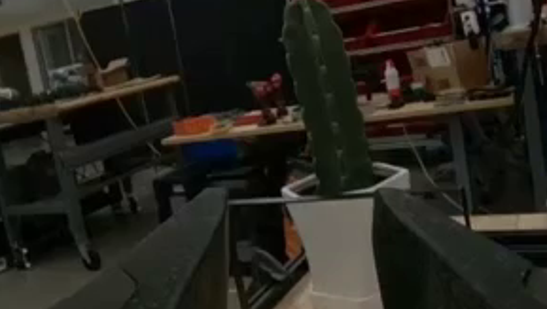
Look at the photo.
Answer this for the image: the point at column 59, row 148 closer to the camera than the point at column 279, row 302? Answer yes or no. no
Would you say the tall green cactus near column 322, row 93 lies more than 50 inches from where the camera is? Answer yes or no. no
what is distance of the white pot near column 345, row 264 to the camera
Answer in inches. 26.2 inches
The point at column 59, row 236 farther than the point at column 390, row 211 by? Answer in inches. 160.3 inches
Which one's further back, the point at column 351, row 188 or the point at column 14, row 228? the point at column 14, row 228
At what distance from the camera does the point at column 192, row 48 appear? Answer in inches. 155.1 inches
